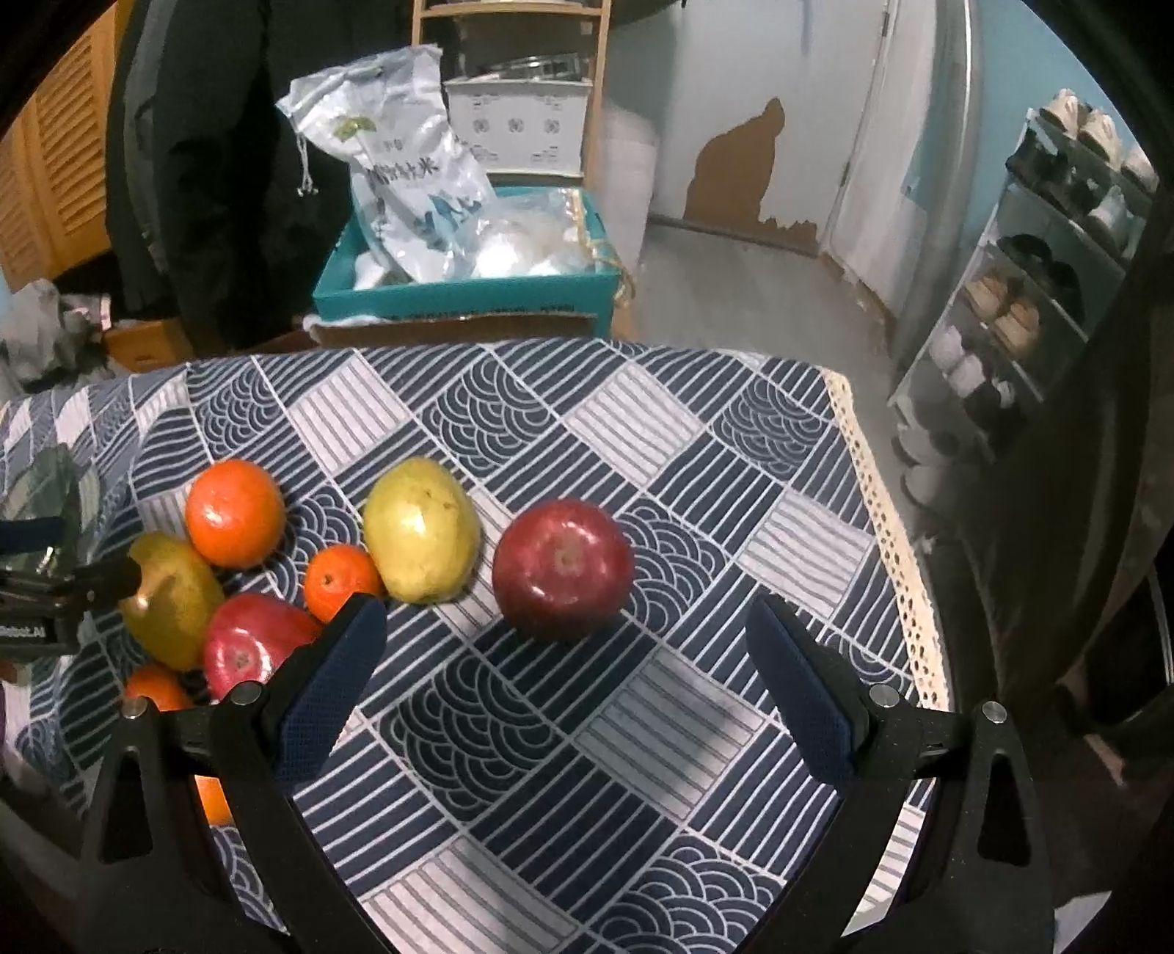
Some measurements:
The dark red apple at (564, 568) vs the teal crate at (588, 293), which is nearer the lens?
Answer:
The dark red apple
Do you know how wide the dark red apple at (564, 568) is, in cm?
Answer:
6.7 centimetres
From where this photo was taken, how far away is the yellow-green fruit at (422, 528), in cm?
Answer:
20.6 centimetres
